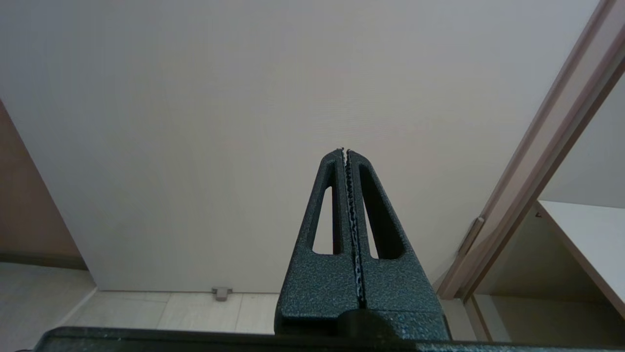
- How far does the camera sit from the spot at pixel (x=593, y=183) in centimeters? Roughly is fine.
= 59
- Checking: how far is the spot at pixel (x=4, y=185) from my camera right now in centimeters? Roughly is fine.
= 76
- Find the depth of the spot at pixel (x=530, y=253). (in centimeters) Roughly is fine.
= 73
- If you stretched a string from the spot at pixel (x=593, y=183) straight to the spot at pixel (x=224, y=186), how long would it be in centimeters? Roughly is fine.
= 73
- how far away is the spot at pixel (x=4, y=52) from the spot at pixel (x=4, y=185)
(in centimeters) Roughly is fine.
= 46
